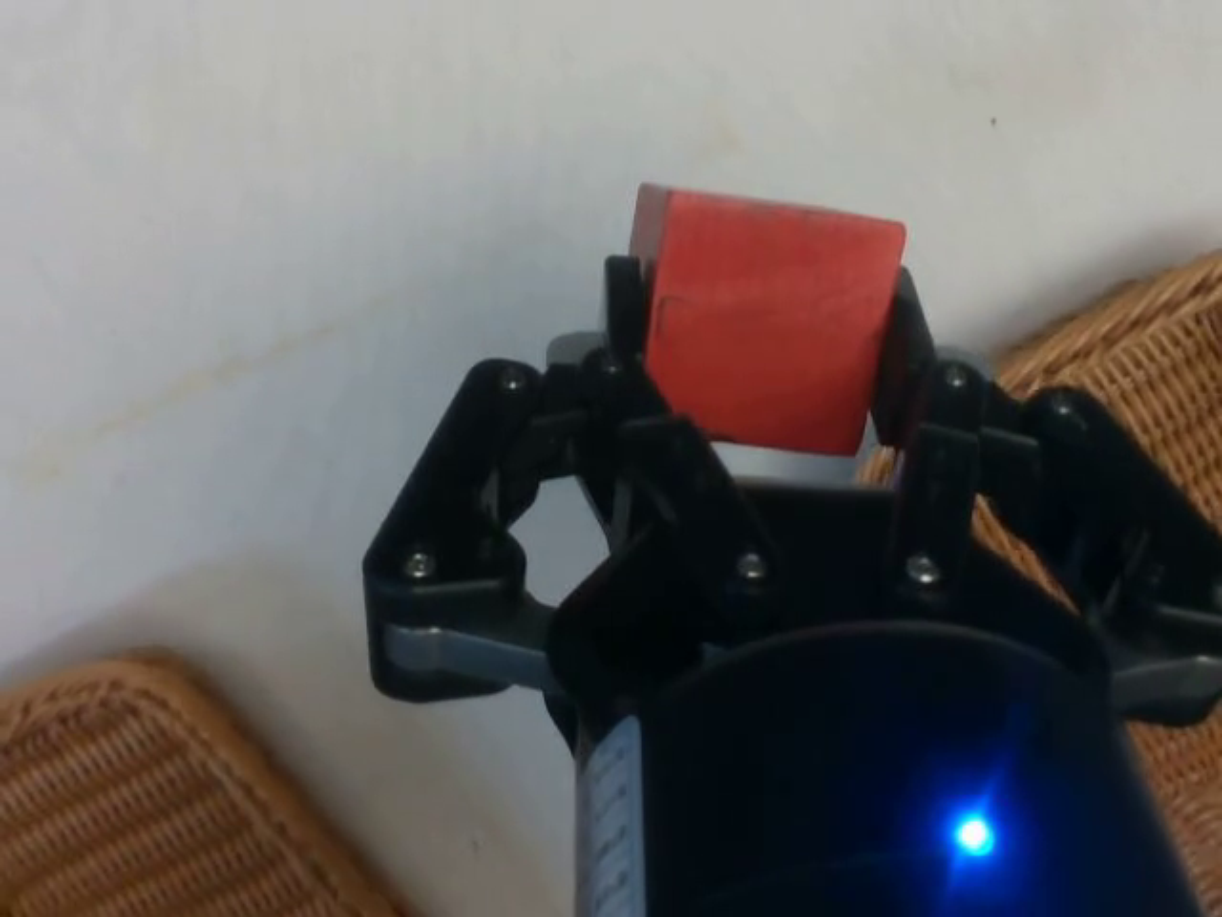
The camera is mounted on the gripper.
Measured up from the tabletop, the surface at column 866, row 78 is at 0.00 metres.
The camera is 0.42 metres above the tabletop.
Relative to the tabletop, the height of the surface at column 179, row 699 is 0.06 metres.
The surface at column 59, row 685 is 0.06 metres above the tabletop.
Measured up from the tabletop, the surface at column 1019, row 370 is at 0.06 metres.
